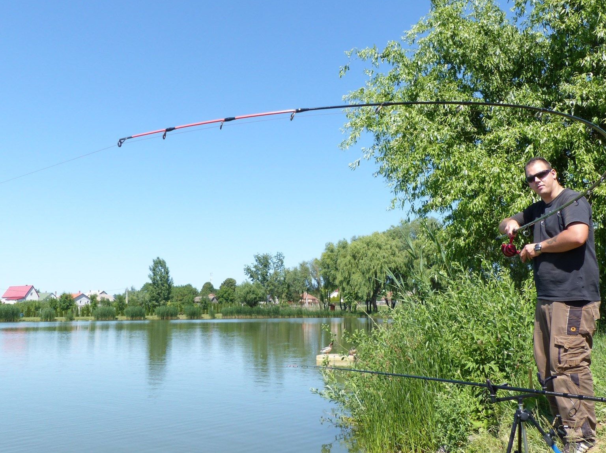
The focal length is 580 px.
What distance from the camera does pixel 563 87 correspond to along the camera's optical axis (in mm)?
11110

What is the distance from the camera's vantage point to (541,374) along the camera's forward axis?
4235 millimetres

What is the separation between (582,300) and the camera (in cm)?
389

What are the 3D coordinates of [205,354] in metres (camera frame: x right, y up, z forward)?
(-3.44, -4.50, 20.71)

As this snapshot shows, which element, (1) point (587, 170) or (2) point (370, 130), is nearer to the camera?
(1) point (587, 170)

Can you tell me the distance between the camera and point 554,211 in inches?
109

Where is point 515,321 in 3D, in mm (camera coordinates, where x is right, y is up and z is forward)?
(2083, -927, 5640)

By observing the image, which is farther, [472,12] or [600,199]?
[472,12]

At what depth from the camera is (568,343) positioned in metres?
3.92

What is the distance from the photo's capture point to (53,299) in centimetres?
5884

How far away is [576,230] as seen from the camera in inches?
149

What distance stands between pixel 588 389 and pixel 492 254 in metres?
8.78

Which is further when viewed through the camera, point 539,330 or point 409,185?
point 409,185

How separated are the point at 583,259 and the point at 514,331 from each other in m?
1.89

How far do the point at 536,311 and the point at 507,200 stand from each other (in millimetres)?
7135

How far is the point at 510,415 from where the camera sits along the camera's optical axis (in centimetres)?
506

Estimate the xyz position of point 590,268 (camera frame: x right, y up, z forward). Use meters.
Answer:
(1.96, -0.29, 3.90)

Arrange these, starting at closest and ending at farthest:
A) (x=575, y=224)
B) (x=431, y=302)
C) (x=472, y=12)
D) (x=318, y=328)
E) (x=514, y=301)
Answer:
(x=575, y=224), (x=514, y=301), (x=431, y=302), (x=472, y=12), (x=318, y=328)

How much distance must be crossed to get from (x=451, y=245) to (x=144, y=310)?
47.8 metres

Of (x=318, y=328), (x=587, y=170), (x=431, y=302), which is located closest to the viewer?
(x=431, y=302)

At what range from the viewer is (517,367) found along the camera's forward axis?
18.4ft

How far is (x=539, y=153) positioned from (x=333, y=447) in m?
6.71

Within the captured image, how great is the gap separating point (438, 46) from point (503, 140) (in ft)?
11.6
